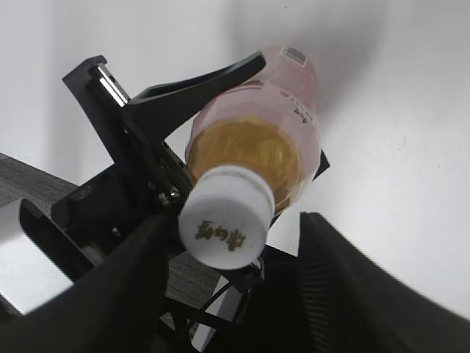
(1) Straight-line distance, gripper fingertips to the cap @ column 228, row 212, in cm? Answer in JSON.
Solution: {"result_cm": 2.1}
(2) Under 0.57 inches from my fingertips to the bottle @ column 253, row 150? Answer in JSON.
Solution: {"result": false}
